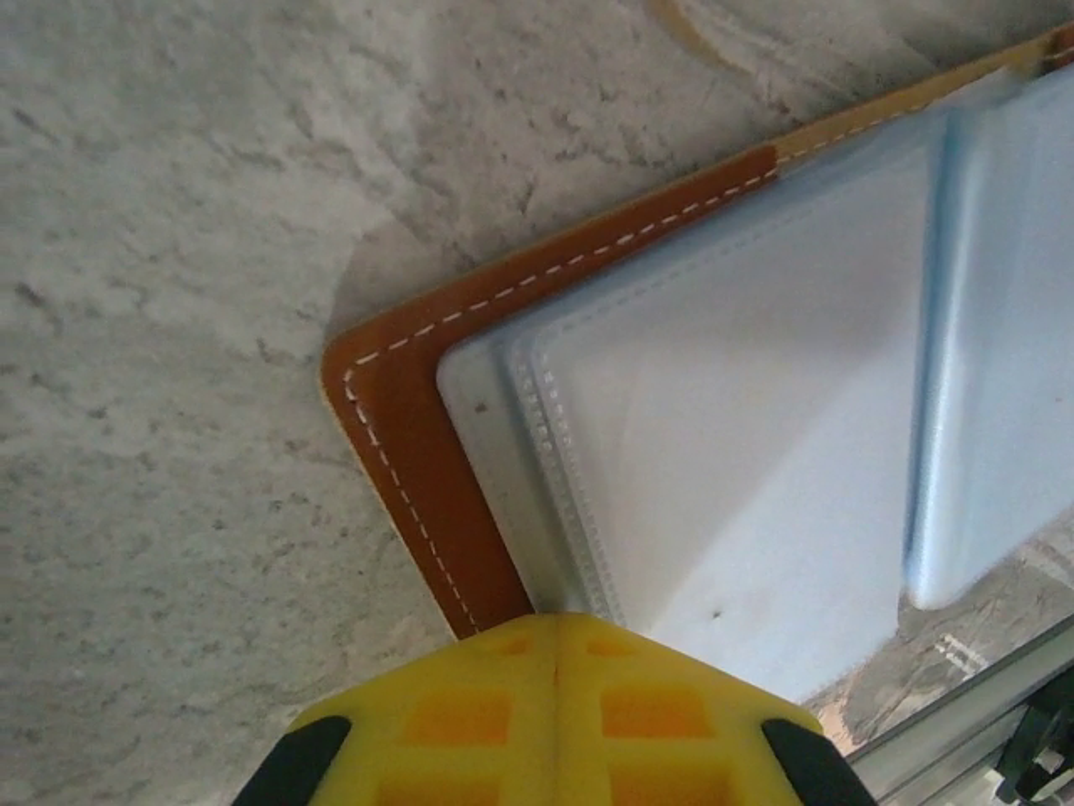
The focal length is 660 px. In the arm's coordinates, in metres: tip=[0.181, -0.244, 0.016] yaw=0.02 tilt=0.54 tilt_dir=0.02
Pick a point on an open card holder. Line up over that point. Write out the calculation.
Open card holder: pixel (722, 454)
Going straight down, the gripper lands at: (530, 622)
Error right in the image ≈ 0.023 m
Error up in the image ≈ 0.029 m
Image right, in the arm's axes = (cos(yaw), sin(yaw)) = (cos(0.02), sin(0.02)) = (1.000, 0.020)
Image up, in the arm's axes = (-sin(yaw), cos(yaw)) = (-0.020, 1.000)
Move = error right × image right + error up × image up = 0.023 × (1.000, 0.020) + 0.029 × (-0.020, 1.000) = (0.022, 0.029) m
Target = tip + move = (0.181, -0.244) + (0.022, 0.029) = (0.203, -0.215) m
Length of the move = √(0.022² + 0.029²) = 0.036 m
Lined up to begin with (within 0.02 m)? 0.036 ≥ 0.02, so no
